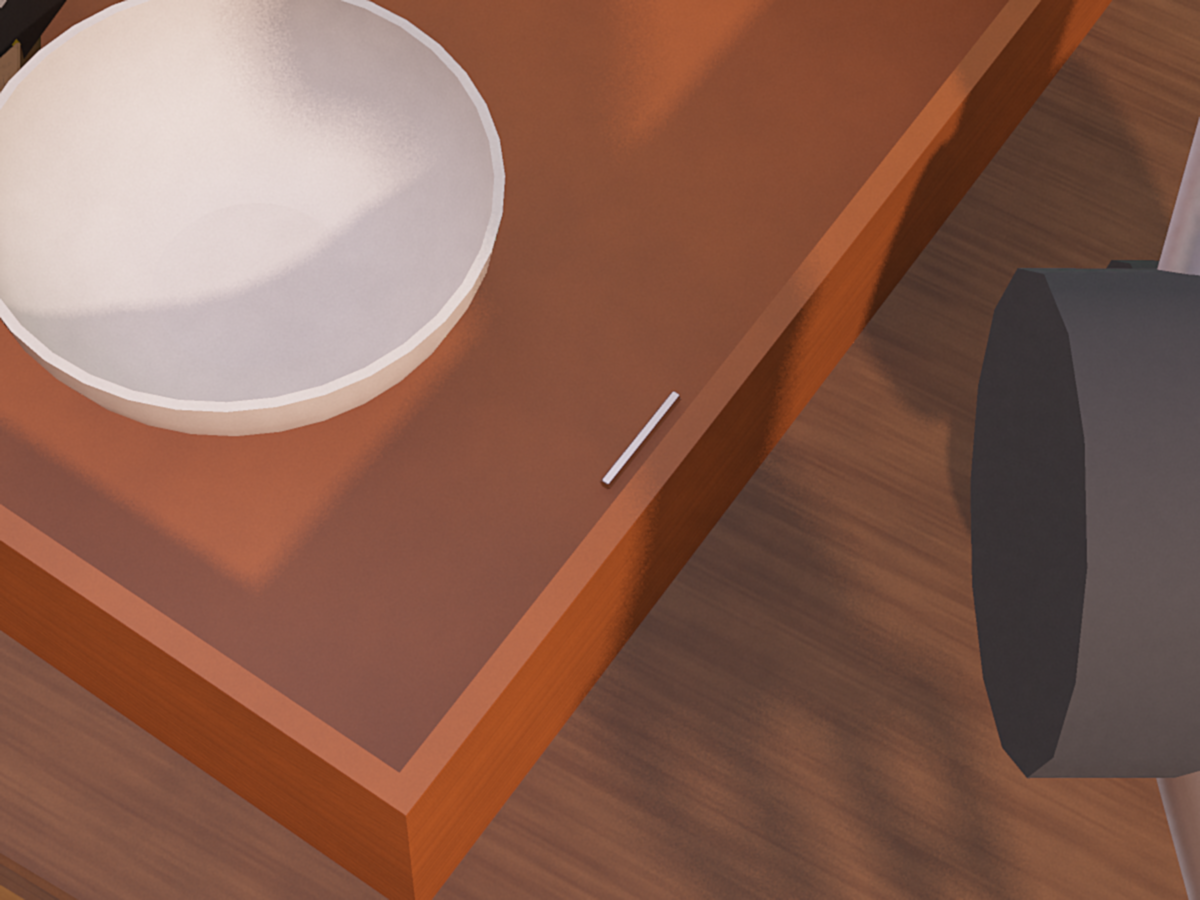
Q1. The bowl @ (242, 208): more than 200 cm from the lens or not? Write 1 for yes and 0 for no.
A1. 0

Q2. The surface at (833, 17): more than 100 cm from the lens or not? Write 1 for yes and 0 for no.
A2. 0

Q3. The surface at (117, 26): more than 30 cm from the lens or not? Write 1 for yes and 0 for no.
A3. 1

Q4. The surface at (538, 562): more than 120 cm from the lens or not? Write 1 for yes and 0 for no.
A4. 0

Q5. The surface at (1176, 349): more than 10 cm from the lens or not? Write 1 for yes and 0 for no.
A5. 1

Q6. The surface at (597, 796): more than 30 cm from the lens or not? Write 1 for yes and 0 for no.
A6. 1

